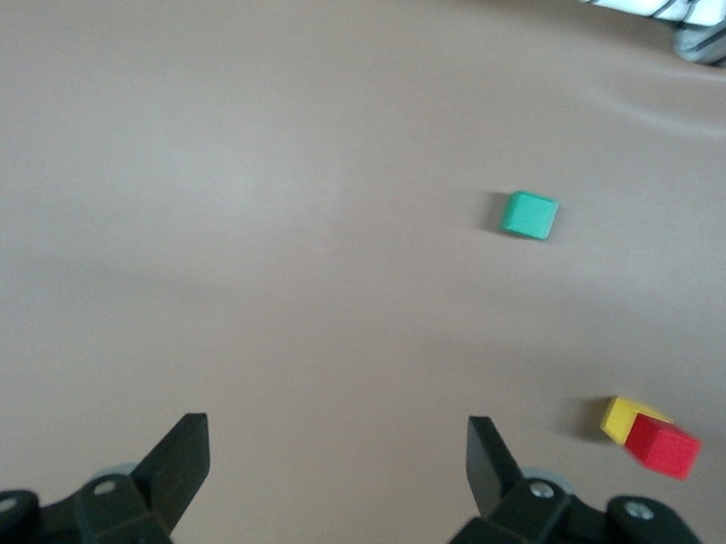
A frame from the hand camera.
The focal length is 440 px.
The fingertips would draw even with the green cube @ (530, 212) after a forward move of 37.7 centimetres.
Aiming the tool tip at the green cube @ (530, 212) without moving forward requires 20.8 centimetres to the right and 10.8 centimetres up.
